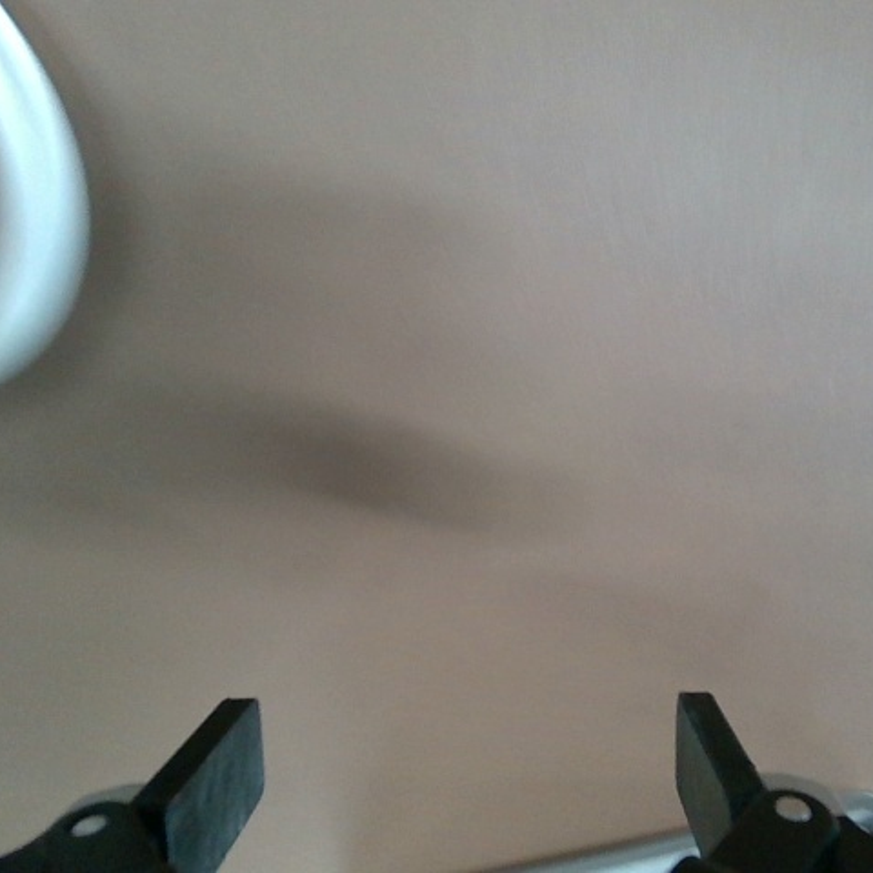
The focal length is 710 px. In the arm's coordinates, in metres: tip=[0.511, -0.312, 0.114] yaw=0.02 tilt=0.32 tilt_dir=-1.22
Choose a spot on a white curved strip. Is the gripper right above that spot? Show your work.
White curved strip: pixel (15, 308)
Spot straight below the gripper: (455, 488)
Offset right in the picture ~ -0.133 m
Offset up in the picture ~ 0.079 m
Picture right, in the arm's axes = (cos(yaw), sin(yaw)) = (cos(0.02), sin(0.02)) = (1.000, 0.020)
Picture up, in the arm's axes = (-sin(yaw), cos(yaw)) = (-0.020, 1.000)
Move = offset right * picture right + offset up * picture up = -0.133 * (1.000, 0.020) + 0.079 * (-0.020, 1.000) = (-0.135, 0.076) m
Target = tip + move = (0.511, -0.312) + (-0.135, 0.076) = (0.376, -0.236) m
Distance to move = sqrt((-0.135)**2 + 0.076**2) = 0.155 m
Lined up (within 0.02 m)? 0.155 >= 0.02, so no
